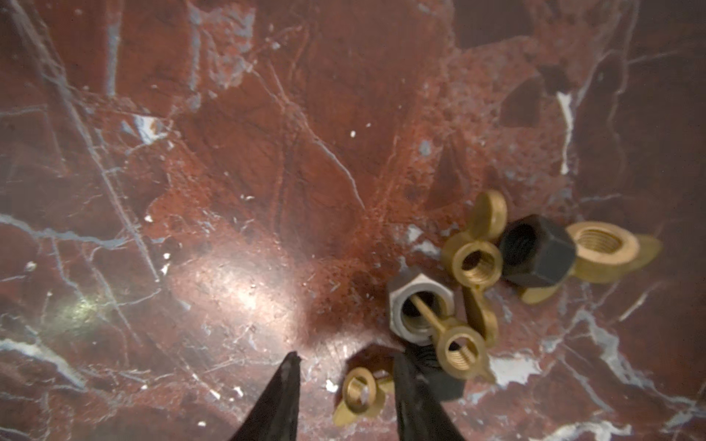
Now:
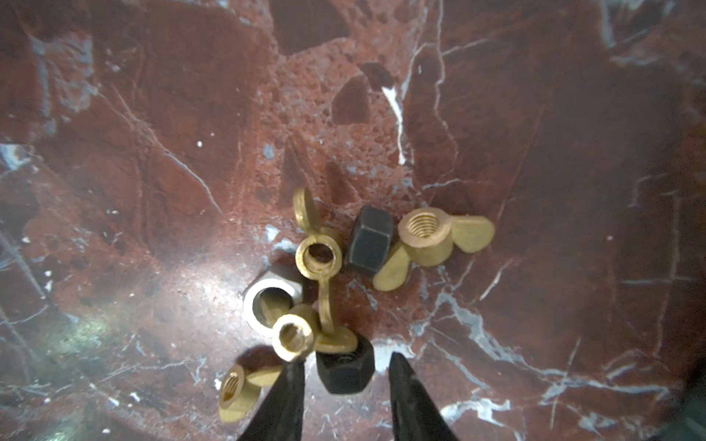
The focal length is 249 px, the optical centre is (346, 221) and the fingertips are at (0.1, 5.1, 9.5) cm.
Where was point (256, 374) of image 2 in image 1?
[382, 380]
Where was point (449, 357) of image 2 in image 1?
[577, 376]
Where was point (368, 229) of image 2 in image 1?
[558, 241]
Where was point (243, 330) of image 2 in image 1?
[365, 332]
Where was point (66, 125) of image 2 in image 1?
[212, 101]
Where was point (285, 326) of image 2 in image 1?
[457, 338]
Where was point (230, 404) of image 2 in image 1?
[364, 408]
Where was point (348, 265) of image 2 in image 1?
[508, 275]
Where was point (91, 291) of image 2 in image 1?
[209, 278]
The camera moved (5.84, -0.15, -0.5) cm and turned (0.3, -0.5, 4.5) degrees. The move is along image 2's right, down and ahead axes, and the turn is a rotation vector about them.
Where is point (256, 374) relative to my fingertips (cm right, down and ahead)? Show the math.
In image 1: (382, 380)
Lens distortion: small
Without the rotation = (382, 380) rotated by (-0.3, 0.5, -4.5) degrees = (397, 379)
Disparity in x = 397 − 256 = 141 px
Pixels from centre = 397 − 346 = 51 px
Depth = (focal length × move right − pixels from centre × move ahead) / disparity = (249 × 5.84 − 51 × (-0.5)) / 141 = (1454.16 − (-25.5)) / 141 = 1479.66 / 141 = 10.5 cm
Right of the camera ≈ -3.8 cm
Down from the camera ≈ 6.1 cm
From the fingertips = (right, down, depth) − fingertips = (-3.8, 6.1, 10.5) − (0.1, 5.1, 9.5) = (-3.9, 1.0, 1.0) cm
Is that point where the fingertips would close? maybe
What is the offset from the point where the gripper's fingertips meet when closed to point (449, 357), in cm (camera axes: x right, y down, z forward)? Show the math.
In image 1: (577, 376)
Lens distortion: small
Without the rotation = (577, 376) rotated by (-0.3, 0.5, -4.5) degrees = (593, 360)
Disparity in x = 593 − 449 = 144 px
Pixels from centre = 593 − 346 = 247 px
Depth = (focal length × move right − pixels from centre × move ahead) / disparity = (249 × 5.84 − 247 × (-0.5)) / 144 = (1454.16 − (-123.5)) / 144 = 1577.66 / 144 = 11.0 cm
Right of the camera ≈ 4.6 cm
Down from the camera ≈ 5.7 cm
From the fingertips = (right, down, depth) − fingertips = (4.6, 5.7, 11.0) − (0.1, 5.1, 9.5) = (4.5, 0.6, 1.5) cm
Is that point where the fingertips would close? maybe
